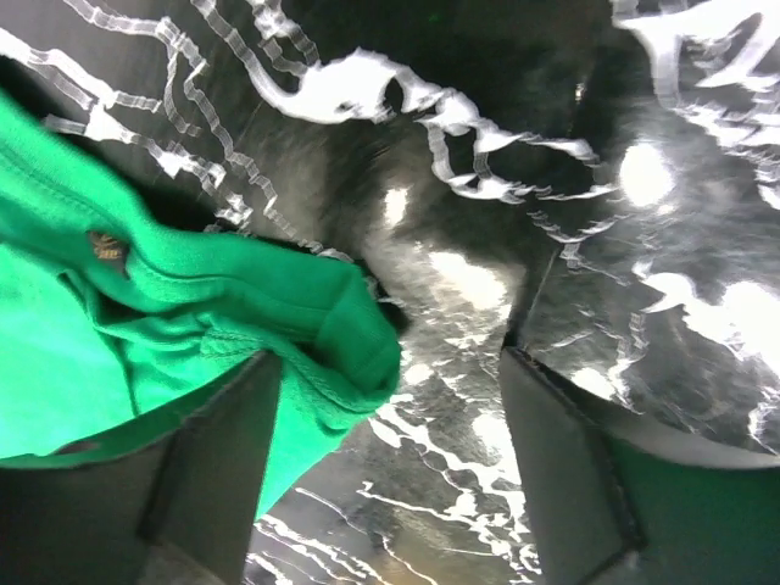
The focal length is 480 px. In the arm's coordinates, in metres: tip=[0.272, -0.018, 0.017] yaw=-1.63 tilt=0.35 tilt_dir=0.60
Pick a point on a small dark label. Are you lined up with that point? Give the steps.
Small dark label: pixel (110, 250)
Spot straight below the gripper: (389, 359)
Gap right in the picture ≈ -0.088 m
Gap up in the picture ≈ 0.030 m
Picture right, in the arm's axes = (cos(yaw), sin(yaw)) = (cos(-1.63), sin(-1.63)) = (-0.059, -0.998)
Picture up, in the arm's axes = (-sin(yaw), cos(yaw)) = (0.998, -0.059)
Move = gap right · picture right + gap up · picture up = -0.088 · (-0.059, -0.998) + 0.030 · (0.998, -0.059) = (0.035, 0.086) m
New position = tip + move = (0.272, -0.018) + (0.035, 0.086) = (0.307, 0.068) m
Distance to move = √(0.035² + 0.086²) = 0.093 m
Lined up (within 0.02 m)? 0.093 ≥ 0.02, so no
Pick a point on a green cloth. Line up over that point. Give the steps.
Green cloth: pixel (101, 346)
Spot straight below the gripper: (389, 359)
Gap right in the picture ≈ -0.101 m
Gap up in the picture ≈ -0.007 m (measured in the arm's xy plane; from this camera angle, the point appears above the landing spot)
Picture right, in the arm's axes = (cos(yaw), sin(yaw)) = (cos(-1.63), sin(-1.63)) = (-0.059, -0.998)
Picture up, in the arm's axes = (-sin(yaw), cos(yaw)) = (0.998, -0.059)
Move = gap right · picture right + gap up · picture up = -0.101 · (-0.059, -0.998) + (-0.007) · (0.998, -0.059) = (-0.001, 0.101) m
New position = tip + move = (0.272, -0.018) + (-0.001, 0.101) = (0.271, 0.083) m
Distance to move = √((-0.001)² + 0.101²) = 0.101 m
Lined up before moving (within 0.02 m)? 0.101 ≥ 0.02, so no
